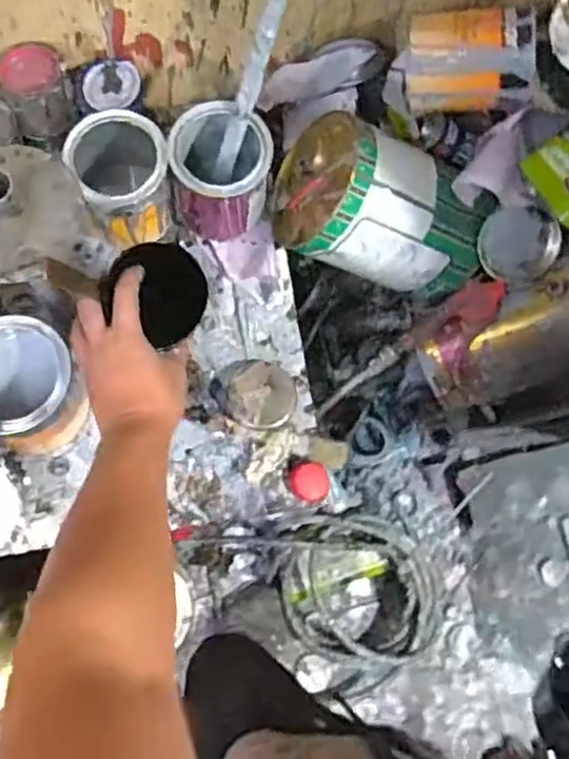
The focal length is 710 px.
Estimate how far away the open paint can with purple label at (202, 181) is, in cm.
77.8
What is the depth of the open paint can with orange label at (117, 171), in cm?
78.3
